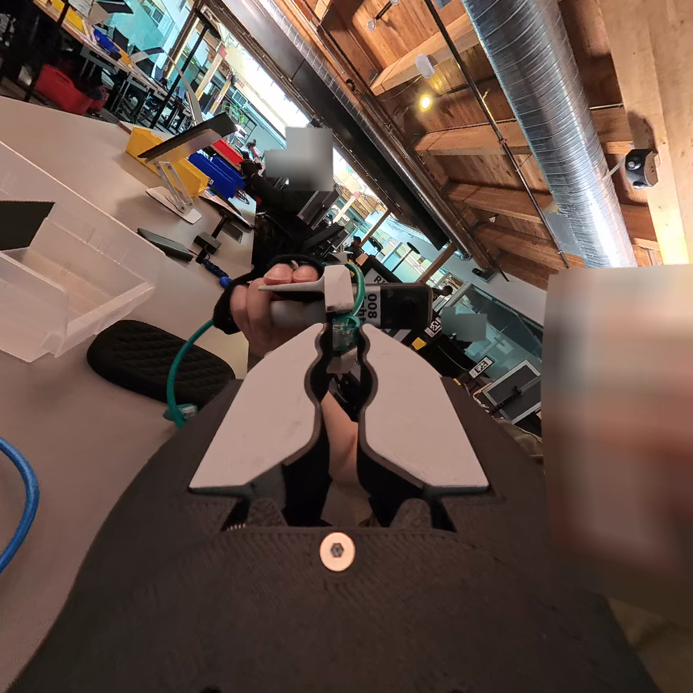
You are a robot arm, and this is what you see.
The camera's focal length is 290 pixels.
From the camera, how far is the surface at [124, 458]?
A: 41.4 centimetres
B: 28.6 centimetres
Answer: B
From the camera, how far is the surface at [657, 651]?
A: 15.6 centimetres
B: 22.0 centimetres
Answer: B
From the camera, how far is the surface at [9, 442]?
A: 69.6 centimetres
B: 23.5 centimetres
C: 40.4 centimetres
Answer: B
From the camera, how far is the surface at [22, 281]?
A: 83.0 centimetres
B: 45.6 centimetres
C: 25.0 centimetres
Answer: C
